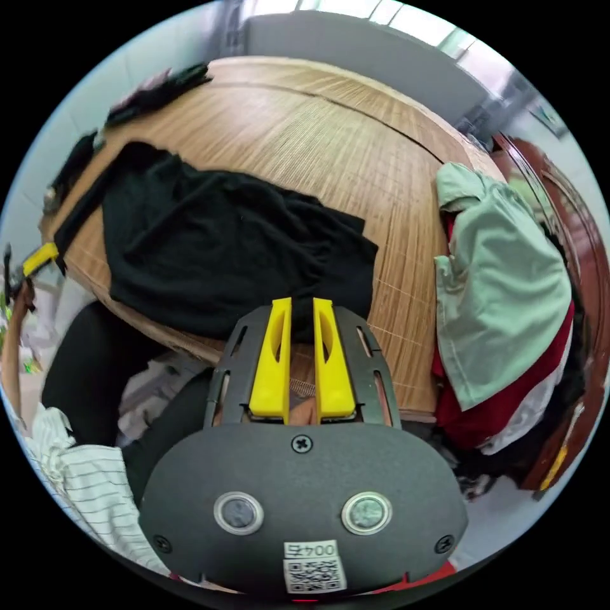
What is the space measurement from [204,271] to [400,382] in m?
0.351

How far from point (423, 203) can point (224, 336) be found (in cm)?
51.0

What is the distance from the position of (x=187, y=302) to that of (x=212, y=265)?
6.2 cm

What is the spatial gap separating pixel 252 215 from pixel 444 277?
36.0 cm

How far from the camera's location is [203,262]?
0.724ft

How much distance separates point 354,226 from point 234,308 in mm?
236

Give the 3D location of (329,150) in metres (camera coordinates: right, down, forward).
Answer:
(0.052, -0.365, 0.313)

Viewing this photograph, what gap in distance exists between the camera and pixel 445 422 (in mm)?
243

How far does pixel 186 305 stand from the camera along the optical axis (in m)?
0.205

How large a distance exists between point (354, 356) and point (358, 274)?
19.5 cm

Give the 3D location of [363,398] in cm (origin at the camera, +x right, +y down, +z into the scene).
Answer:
(2.2, 3.5, 6.3)

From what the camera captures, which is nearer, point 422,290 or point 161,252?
point 161,252

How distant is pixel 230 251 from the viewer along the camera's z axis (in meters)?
0.231

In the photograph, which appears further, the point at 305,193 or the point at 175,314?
the point at 305,193

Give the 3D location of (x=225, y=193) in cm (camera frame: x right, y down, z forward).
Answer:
(-13.4, -18.6, 23.6)

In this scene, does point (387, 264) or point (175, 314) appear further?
point (387, 264)

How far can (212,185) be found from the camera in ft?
0.747

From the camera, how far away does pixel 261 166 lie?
28.0 centimetres

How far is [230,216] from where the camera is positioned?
0.236 metres

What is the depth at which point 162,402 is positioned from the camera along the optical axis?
0.550 metres

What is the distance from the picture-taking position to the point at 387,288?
0.919ft
